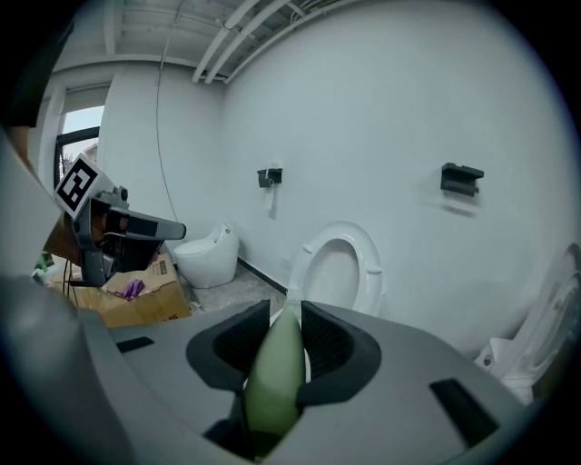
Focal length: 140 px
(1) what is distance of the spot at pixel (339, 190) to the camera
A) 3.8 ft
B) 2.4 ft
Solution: B) 2.4 ft
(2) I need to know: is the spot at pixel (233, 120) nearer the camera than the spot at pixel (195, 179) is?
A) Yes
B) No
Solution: A) Yes
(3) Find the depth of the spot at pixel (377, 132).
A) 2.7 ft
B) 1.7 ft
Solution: B) 1.7 ft
